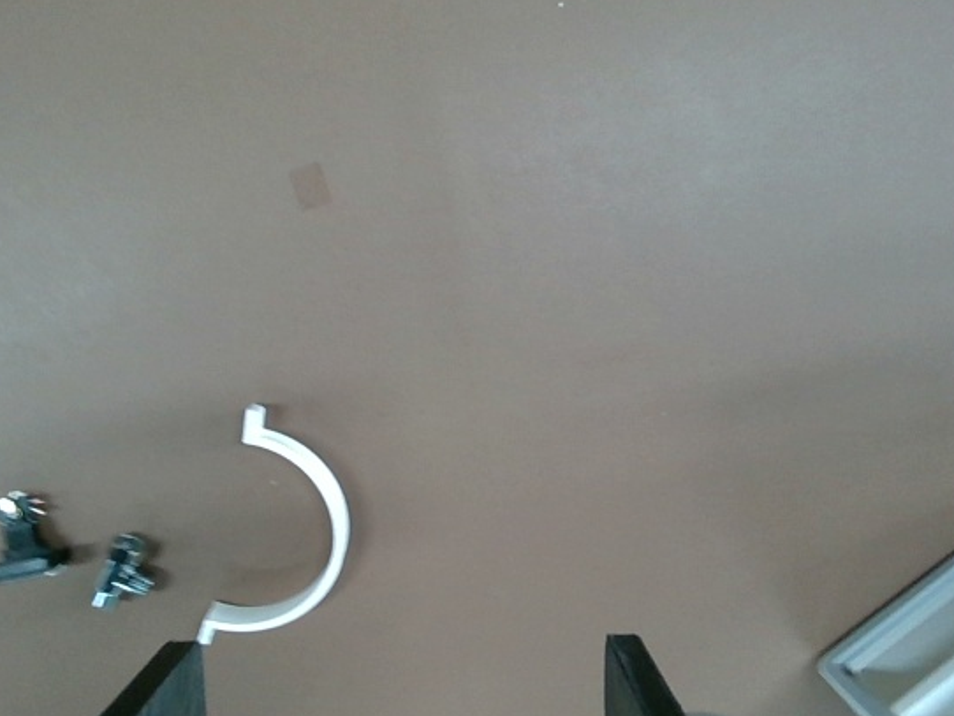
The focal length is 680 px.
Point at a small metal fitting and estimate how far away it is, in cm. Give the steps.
Location: (122, 577)
Opposite edges: (105, 567), (154, 586)
Size in the image = sqrt((154 - 105)^2 + (586 - 567)^2) = 53 px
True size ≈ 3.9 cm
Depth = focal length * true size / size in the image = 680 * 3.9 / 53 = 50.0 cm
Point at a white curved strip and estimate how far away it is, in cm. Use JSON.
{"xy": [231, 618], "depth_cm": 53.6}
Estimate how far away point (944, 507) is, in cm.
54.9
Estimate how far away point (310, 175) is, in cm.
48.6
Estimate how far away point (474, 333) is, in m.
0.511
